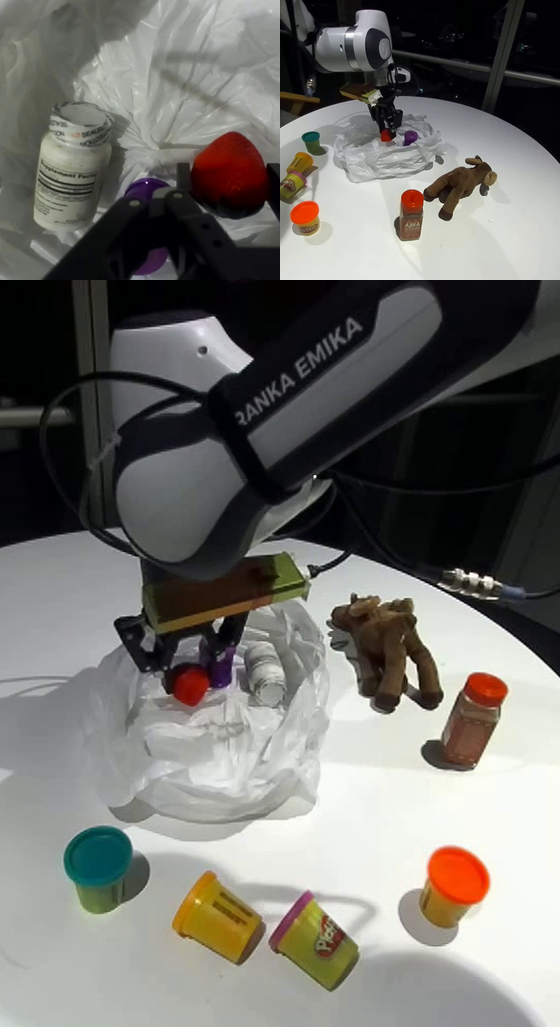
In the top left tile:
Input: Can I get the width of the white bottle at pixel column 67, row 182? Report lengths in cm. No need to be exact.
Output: Close to 4 cm.
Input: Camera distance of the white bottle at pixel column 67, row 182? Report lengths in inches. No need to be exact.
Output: Estimated at 7 in.
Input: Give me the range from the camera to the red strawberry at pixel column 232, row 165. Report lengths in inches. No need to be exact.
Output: Somewhere near 6 in.
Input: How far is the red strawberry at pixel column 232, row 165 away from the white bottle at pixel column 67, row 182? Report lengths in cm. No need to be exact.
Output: roughly 10 cm
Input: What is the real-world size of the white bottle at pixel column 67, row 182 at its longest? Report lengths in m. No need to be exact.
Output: It comes to about 0.09 m.
